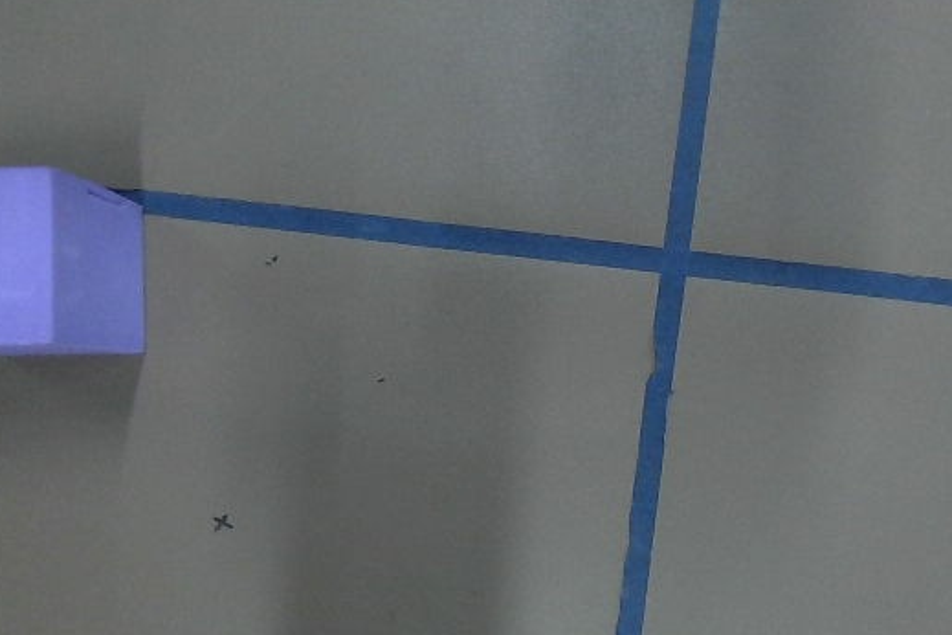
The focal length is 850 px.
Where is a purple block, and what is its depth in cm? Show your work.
Location: (41, 261)
Edges: (51, 169), (51, 353)
Span in pixels = 353 - 169 = 184 px
True span ≈ 6.1 cm
Distance = focal length · true span / span in pixels = 850 · 6.1 / 184 = 28.2 cm
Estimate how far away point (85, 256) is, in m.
0.299
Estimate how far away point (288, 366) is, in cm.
33.8
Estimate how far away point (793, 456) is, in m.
0.331
